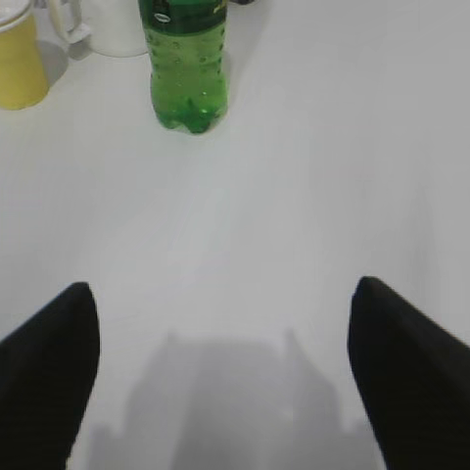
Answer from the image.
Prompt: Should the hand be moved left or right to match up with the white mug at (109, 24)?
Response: Left.

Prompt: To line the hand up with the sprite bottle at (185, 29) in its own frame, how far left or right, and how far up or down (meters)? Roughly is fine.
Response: 0.02m left, 0.05m up.

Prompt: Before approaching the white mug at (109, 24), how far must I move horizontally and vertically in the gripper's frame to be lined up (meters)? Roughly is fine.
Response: 0.09m left, 0.05m up.

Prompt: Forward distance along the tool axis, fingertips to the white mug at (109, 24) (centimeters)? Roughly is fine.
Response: Approx. 34cm.

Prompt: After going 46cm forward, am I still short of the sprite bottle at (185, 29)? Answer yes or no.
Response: No.

